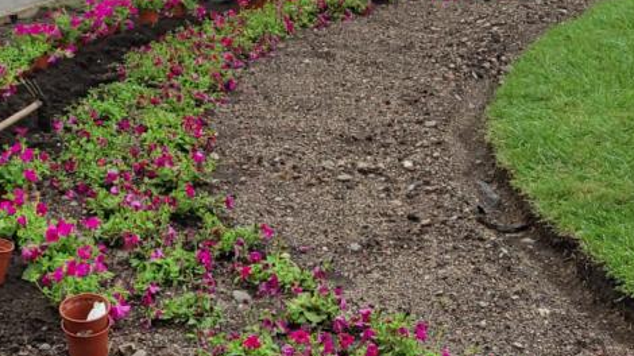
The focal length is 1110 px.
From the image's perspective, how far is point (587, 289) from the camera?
4.62m

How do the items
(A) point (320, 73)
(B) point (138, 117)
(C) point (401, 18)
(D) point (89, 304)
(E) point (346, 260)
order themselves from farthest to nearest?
1. (C) point (401, 18)
2. (A) point (320, 73)
3. (B) point (138, 117)
4. (E) point (346, 260)
5. (D) point (89, 304)

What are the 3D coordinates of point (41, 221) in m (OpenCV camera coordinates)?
(-1.09, 0.18, 4.34)

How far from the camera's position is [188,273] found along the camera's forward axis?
4285 millimetres

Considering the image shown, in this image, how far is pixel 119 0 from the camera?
7739mm

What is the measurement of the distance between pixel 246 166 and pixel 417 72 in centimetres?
191

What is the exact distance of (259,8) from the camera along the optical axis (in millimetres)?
8193

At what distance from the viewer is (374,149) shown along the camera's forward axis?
5851mm

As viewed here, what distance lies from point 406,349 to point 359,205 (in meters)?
1.50

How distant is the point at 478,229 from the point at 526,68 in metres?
2.07

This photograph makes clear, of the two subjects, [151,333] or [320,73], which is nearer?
[151,333]

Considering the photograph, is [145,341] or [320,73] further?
[320,73]

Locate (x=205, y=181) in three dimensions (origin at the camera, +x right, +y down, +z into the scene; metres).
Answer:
(-0.52, 0.02, 5.24)

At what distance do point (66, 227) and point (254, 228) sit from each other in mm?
801

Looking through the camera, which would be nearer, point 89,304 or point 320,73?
point 89,304

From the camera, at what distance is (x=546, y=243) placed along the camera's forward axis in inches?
196

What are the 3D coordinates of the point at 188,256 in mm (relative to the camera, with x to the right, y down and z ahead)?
(-504, 310, 4353)

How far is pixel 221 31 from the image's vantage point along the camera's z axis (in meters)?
7.45

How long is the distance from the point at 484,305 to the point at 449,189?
114cm

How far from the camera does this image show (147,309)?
4.02 m

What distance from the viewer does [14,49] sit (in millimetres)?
6720

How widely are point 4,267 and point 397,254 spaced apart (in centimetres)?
165

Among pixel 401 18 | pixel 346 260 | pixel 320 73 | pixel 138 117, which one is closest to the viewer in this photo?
pixel 346 260
